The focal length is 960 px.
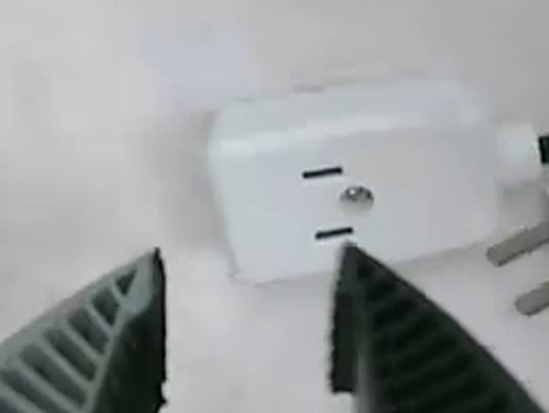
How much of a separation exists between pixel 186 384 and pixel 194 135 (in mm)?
59

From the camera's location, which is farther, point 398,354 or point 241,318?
point 241,318

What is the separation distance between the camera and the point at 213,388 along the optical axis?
8.33 inches

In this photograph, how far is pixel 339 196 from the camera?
18.1cm

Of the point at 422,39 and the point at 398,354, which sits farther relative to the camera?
the point at 422,39

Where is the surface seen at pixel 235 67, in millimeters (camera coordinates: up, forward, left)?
(26, 178, 7)

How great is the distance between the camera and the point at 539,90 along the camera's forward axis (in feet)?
0.593

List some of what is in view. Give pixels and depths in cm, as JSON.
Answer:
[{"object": "small outlet block", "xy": [350, 179], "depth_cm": 17.9}]

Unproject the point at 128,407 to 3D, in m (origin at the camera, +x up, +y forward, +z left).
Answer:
(-0.023, 0.110, 0.017)

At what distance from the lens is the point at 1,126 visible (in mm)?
183

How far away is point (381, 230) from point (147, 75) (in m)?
0.053

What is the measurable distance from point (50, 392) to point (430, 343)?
43 mm

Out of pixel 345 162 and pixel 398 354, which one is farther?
pixel 345 162

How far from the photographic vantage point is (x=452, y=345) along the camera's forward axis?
0.112 metres

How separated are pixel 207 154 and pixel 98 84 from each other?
0.025 meters

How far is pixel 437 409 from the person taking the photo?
4.01 inches

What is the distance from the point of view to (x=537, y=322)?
204 mm

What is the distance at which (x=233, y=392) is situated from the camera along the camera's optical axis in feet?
0.696
